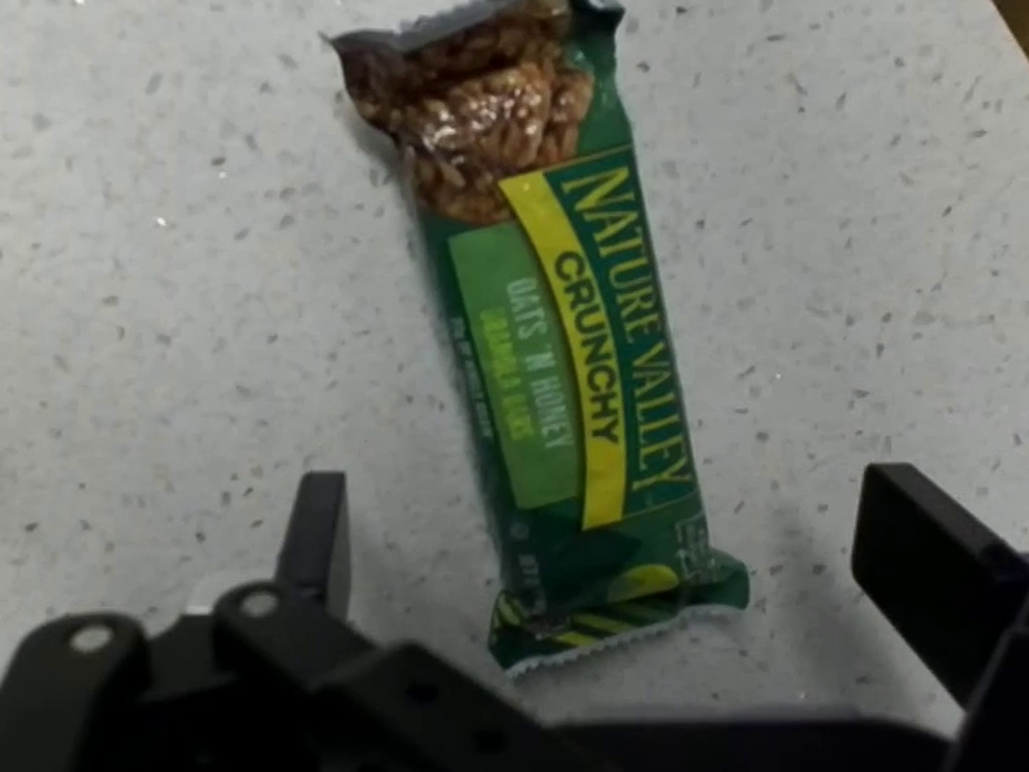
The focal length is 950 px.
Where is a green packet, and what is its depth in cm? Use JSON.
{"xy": [483, 85], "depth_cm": 16.0}
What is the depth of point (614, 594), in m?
0.18
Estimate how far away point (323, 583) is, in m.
0.12
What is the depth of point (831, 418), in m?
0.20
